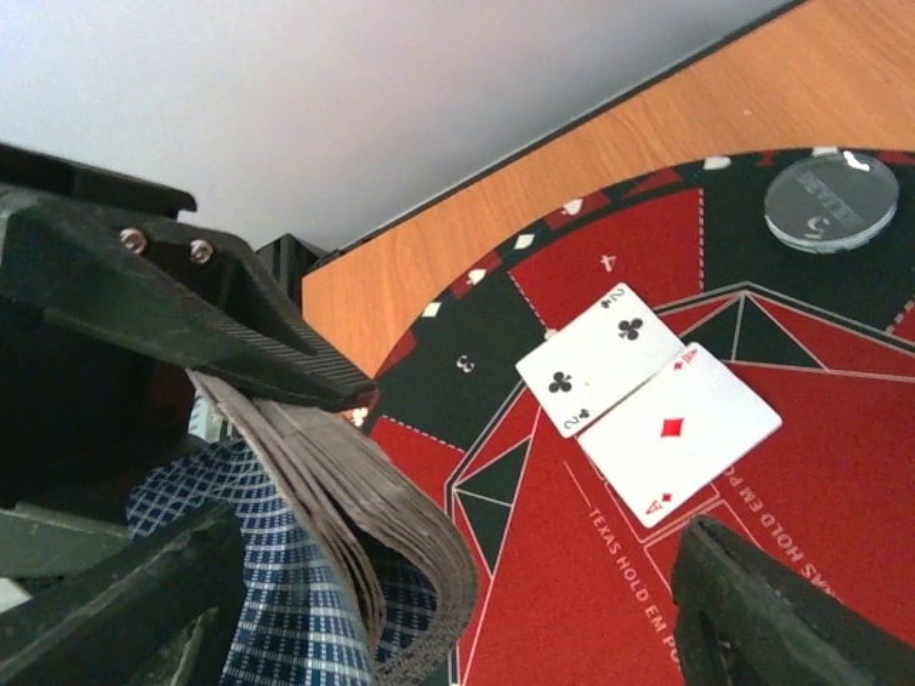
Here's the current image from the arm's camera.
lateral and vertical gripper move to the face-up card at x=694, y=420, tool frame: 12.0 cm to the right and 9.9 cm down
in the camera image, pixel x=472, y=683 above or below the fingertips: below
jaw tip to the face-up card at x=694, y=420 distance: 23.1 cm
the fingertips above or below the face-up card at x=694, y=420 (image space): below
